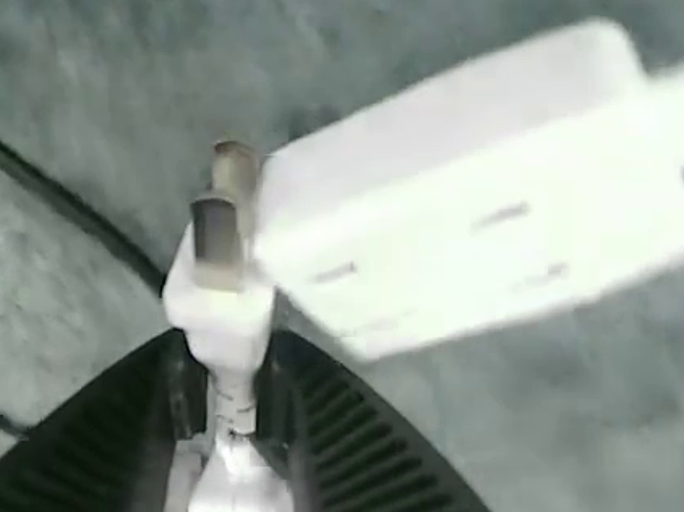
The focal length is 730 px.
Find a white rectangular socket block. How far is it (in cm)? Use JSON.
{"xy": [513, 188], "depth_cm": 8.4}
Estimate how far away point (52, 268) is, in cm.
14.2
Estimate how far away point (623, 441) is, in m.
0.129
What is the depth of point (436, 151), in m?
0.088
